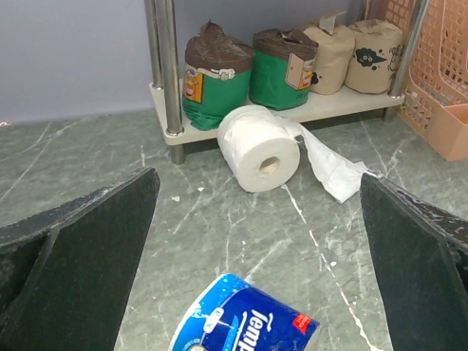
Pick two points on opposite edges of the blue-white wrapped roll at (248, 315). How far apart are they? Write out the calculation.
True span ≈ 11.8 cm
Edges: (183, 315), (308, 315)
Span in pixels = 308 − 183 = 125 px
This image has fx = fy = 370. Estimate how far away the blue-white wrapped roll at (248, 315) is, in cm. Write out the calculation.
Distance from the camera = focal length × true span ÷ span in pixels = 370 × 11.8 ÷ 125 = 34.9 cm
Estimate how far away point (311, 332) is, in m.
0.340
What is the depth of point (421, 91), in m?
0.764
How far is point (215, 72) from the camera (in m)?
0.594
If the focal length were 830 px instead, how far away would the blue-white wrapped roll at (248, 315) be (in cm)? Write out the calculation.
Distance from the camera = focal length × true span ÷ span in pixels = 830 × 11.8 ÷ 125 = 78.4 cm
